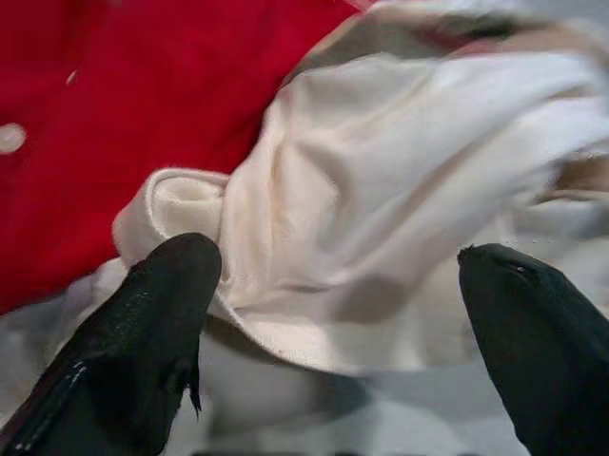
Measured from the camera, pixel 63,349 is 6 centimeters away.
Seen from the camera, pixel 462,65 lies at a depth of 13 centimeters.
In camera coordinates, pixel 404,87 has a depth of 13 centimeters.
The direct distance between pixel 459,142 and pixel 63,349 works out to 11 centimeters.
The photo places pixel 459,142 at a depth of 12 centimeters.
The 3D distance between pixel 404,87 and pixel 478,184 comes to 4 centimeters.
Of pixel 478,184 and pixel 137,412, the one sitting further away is pixel 478,184.
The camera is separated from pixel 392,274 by 13 centimeters.
